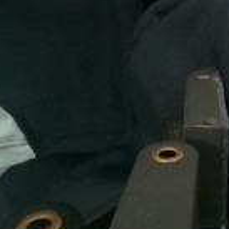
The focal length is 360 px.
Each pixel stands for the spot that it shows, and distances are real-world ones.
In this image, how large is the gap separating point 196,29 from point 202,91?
0.03 m

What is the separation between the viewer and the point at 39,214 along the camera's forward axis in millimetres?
66

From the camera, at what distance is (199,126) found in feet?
0.26

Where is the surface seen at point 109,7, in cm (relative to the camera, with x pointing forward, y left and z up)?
(13.7, 0.1, 3.9)

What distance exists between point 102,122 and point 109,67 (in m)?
0.03

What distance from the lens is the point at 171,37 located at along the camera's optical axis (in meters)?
0.12

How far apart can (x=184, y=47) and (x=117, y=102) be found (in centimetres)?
5.6

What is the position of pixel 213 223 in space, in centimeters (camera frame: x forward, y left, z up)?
(8.3, -2.3, -2.6)

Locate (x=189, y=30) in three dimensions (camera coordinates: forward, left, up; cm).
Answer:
(11.4, -2.4, 2.7)

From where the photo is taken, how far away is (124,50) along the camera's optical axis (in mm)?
146

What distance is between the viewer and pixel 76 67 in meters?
0.16

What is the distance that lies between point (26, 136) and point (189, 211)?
0.490ft

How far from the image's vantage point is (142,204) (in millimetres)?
62

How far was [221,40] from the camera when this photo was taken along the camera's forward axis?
10.6 cm

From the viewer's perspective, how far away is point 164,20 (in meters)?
0.12

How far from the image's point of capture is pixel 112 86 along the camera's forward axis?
161 mm

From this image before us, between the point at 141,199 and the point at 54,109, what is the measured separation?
12.0cm

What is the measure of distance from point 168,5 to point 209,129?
5.6cm
